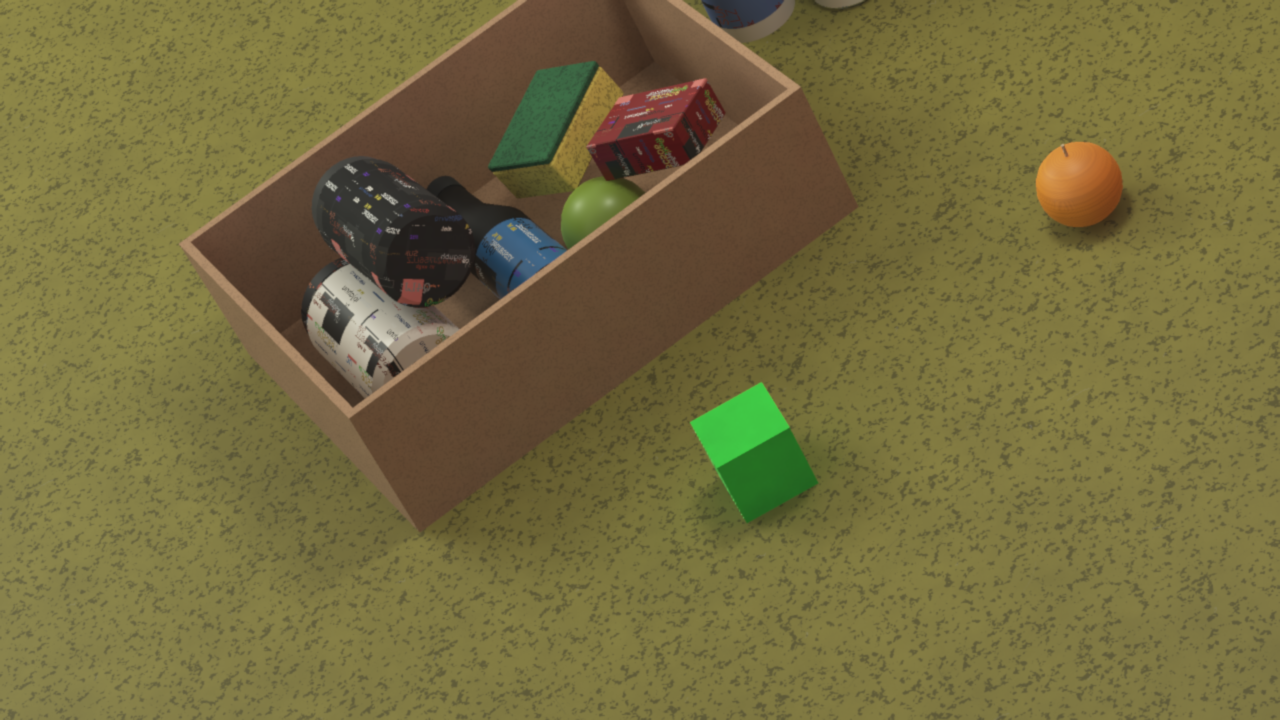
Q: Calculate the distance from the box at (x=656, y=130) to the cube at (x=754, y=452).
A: 0.31 metres
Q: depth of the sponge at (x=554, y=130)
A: 2.94 metres
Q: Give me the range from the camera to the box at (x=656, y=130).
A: 2.87 metres
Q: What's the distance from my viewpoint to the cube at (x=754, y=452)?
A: 2.68 metres
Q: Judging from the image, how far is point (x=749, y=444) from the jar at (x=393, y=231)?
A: 0.32 metres
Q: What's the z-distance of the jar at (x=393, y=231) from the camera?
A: 2.83 metres
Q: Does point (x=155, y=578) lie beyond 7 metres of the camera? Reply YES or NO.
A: NO
